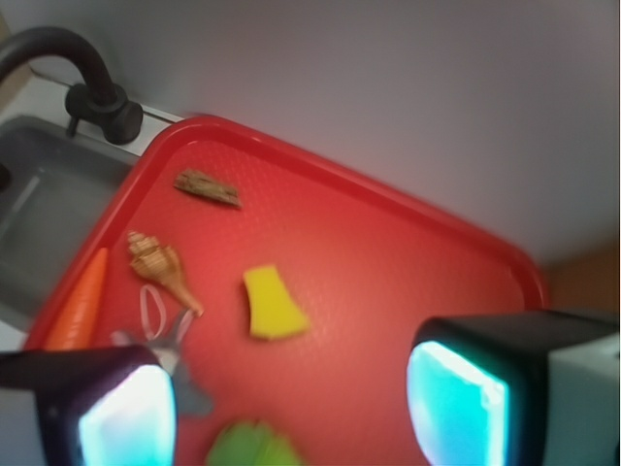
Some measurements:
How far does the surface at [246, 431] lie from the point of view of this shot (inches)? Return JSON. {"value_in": 8.3}
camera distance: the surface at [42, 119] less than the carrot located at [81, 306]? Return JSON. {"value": false}
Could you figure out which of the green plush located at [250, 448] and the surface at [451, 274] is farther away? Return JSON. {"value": "surface at [451, 274]"}
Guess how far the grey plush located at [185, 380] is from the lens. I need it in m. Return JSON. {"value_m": 0.220}
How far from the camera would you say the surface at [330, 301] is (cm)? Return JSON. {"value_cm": 27.3}
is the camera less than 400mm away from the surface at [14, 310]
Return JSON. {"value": true}
